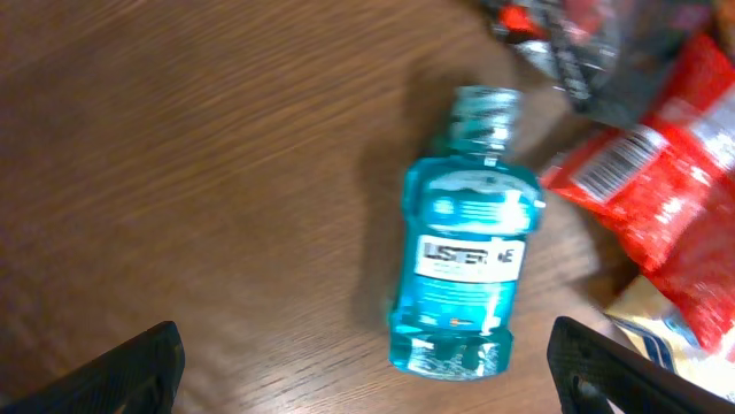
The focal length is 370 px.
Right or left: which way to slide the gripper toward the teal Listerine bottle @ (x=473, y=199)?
right
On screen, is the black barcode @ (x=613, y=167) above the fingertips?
yes
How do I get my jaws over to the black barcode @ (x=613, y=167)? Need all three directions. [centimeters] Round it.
13cm right, 0cm up and 12cm forward
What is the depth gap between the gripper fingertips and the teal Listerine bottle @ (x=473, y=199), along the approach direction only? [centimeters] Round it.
10cm
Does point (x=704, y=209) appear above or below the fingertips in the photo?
above
